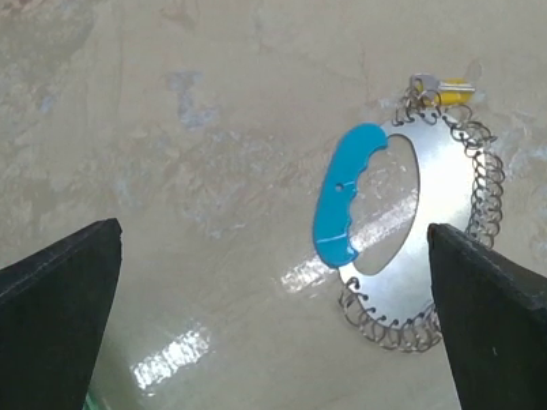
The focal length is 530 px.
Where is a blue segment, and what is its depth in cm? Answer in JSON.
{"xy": [363, 139], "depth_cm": 42.3}
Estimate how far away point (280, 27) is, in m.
0.463
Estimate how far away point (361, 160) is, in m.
0.416
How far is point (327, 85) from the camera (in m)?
0.443
